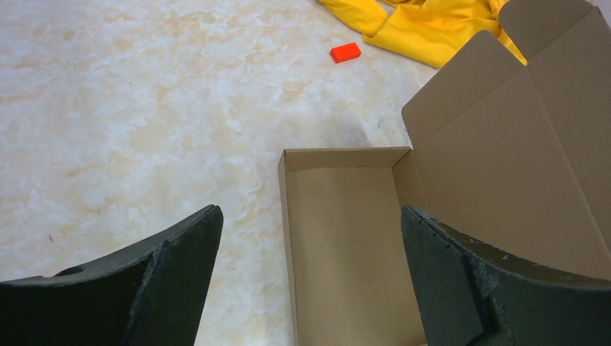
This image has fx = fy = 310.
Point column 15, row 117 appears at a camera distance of 39.7 cm.
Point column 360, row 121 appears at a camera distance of 51.0 cm.
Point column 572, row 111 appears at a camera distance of 23.7 cm.
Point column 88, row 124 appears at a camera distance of 41.3 cm.
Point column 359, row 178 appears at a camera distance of 47.0 cm.
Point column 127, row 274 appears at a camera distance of 7.3 cm.
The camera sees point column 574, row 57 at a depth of 23.3 cm.
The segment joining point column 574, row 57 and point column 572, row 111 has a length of 4.0 cm.
